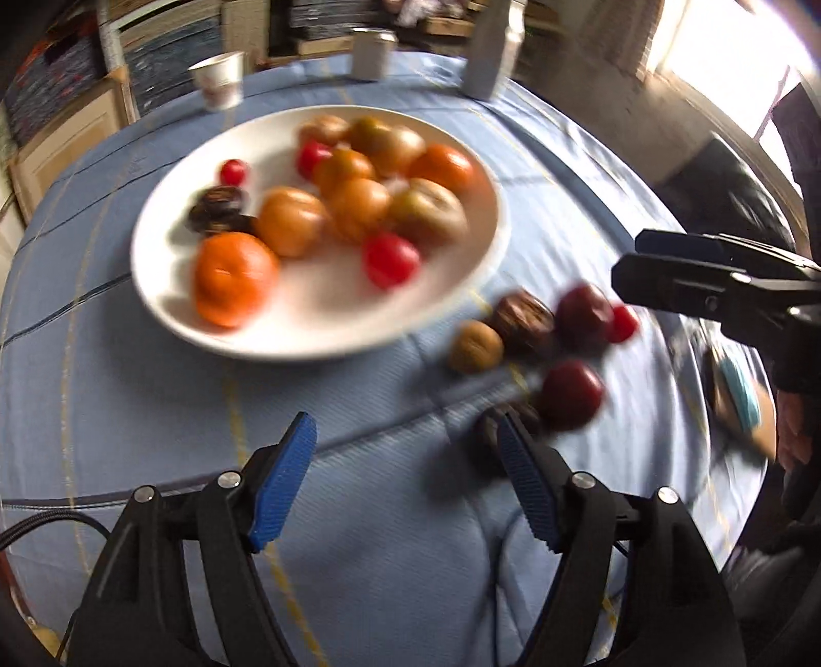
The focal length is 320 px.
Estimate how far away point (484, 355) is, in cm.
15.4
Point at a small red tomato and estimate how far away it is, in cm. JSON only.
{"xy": [391, 260], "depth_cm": 15.8}
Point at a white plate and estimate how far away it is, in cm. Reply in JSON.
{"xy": [323, 309], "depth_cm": 16.7}
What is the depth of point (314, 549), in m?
0.12
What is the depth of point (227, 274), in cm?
12.5
